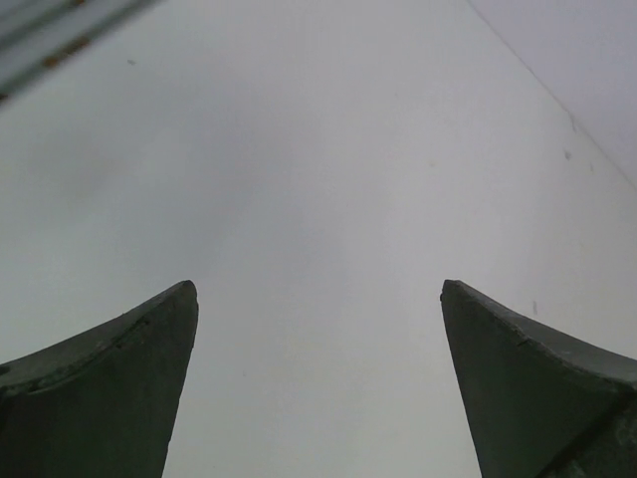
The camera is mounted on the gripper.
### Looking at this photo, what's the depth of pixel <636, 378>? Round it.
6 cm.

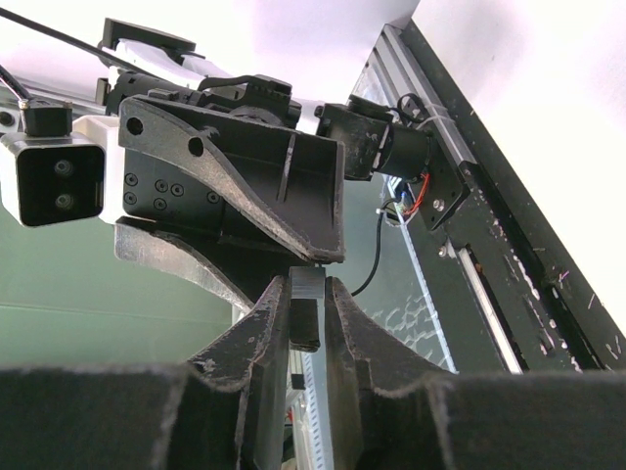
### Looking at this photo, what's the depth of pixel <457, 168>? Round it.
46 cm.

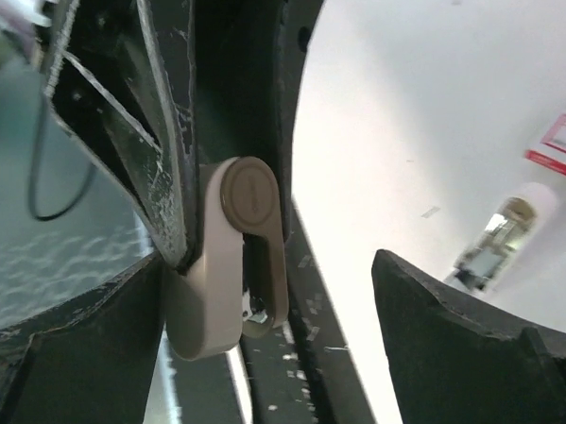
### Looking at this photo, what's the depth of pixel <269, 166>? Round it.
15 cm.

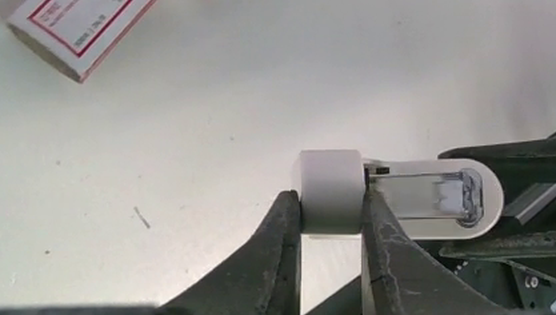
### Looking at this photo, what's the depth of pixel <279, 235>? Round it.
11 cm.

